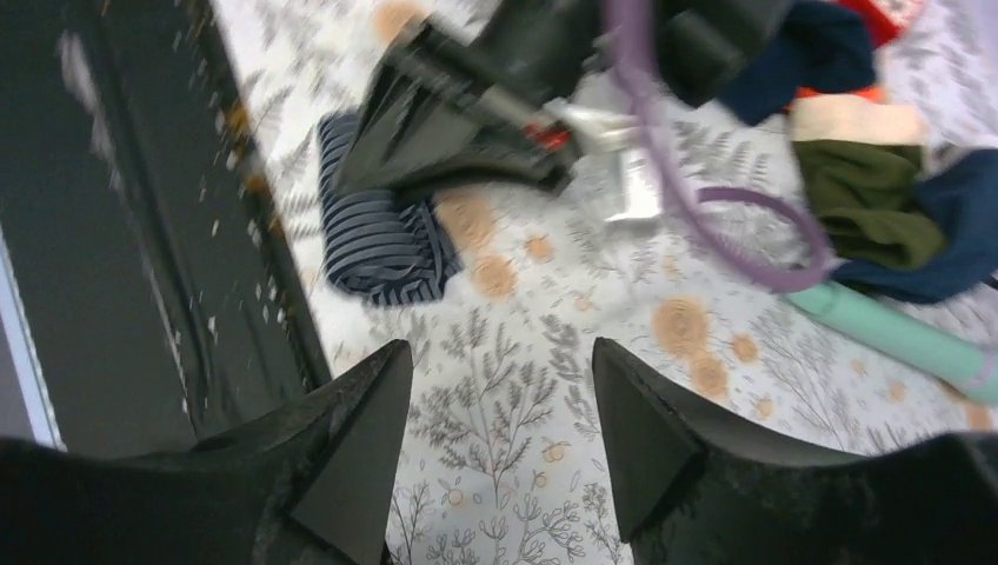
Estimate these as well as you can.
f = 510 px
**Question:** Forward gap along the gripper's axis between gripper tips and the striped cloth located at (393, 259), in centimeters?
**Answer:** 11.3

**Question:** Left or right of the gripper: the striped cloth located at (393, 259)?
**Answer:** left

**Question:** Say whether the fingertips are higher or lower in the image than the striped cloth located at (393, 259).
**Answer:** lower

